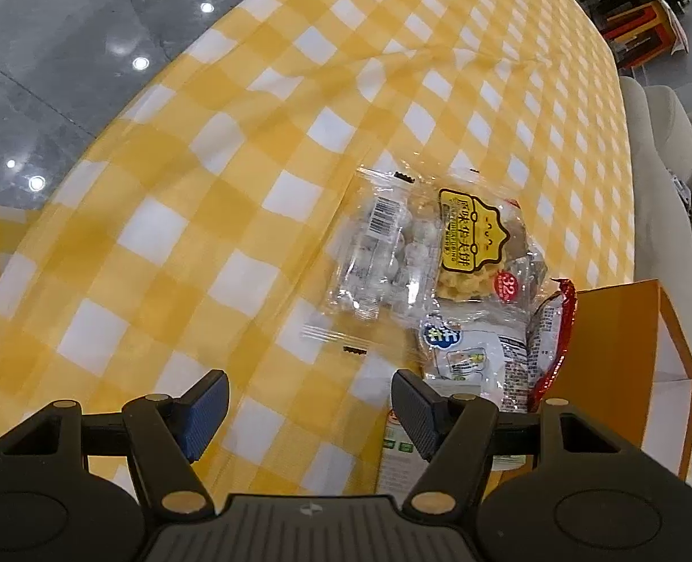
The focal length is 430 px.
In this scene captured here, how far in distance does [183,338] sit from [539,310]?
0.775 feet

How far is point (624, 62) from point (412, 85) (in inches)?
107.52

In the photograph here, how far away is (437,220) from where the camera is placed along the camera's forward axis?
0.259 metres

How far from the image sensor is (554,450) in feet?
0.241

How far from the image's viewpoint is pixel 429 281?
0.244 m

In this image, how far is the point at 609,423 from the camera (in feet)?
0.808

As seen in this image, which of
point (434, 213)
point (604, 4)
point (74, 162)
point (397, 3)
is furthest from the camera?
point (604, 4)

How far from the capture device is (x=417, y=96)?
12.27 inches

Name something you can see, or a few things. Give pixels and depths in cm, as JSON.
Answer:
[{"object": "red foil packet", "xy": [553, 337], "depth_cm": 26.6}, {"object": "orange open box", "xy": [621, 354], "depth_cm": 26.9}, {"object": "white-and-green printed pouch", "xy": [468, 359], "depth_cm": 25.1}, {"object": "yellow-and-white checked counter", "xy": [206, 217], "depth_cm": 20.7}]

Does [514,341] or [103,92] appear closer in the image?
[514,341]

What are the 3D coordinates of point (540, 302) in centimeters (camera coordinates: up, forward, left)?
(-1.6, 28.8, -14.3)

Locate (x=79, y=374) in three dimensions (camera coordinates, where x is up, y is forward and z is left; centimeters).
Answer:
(-4.3, 16.1, 11.9)

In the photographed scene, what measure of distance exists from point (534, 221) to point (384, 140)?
7.07 inches

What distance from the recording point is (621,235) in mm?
503

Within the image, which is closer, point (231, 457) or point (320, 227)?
point (231, 457)

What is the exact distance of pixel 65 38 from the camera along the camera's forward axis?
51.6 centimetres

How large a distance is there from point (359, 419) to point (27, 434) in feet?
0.623

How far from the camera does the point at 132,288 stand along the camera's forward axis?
0.182m
